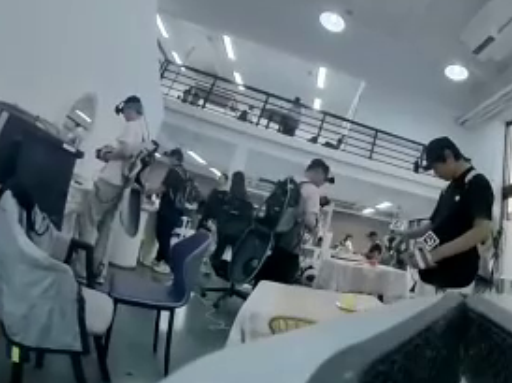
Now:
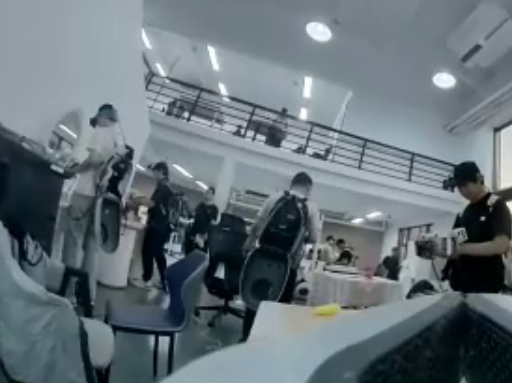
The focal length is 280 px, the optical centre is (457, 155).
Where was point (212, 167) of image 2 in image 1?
[224, 153]
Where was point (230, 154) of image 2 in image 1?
[243, 141]
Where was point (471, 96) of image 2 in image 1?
[483, 89]
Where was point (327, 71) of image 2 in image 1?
[341, 62]
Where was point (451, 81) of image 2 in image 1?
[463, 73]
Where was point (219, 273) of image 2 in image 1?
[226, 256]
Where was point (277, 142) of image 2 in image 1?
[290, 131]
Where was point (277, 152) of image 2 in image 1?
[290, 140]
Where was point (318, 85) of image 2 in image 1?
[332, 75]
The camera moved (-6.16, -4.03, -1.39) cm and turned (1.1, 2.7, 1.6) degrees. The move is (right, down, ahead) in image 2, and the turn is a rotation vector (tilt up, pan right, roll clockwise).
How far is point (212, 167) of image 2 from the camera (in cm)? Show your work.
In image 1: (224, 153)
Lens distortion: too large to triangulate
Depth ~ 464.8 cm
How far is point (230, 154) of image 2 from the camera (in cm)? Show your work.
In image 1: (243, 141)
Lens distortion: too large to triangulate
Depth ~ 479.9 cm
